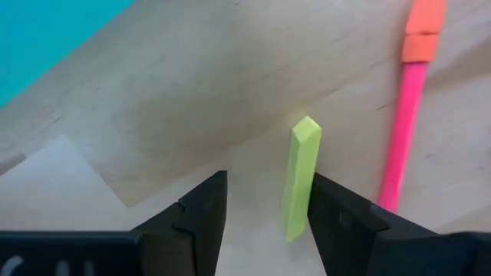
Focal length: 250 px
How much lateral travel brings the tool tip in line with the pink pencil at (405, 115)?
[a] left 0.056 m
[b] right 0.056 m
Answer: [b]
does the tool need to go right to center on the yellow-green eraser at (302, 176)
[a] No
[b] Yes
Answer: [b]
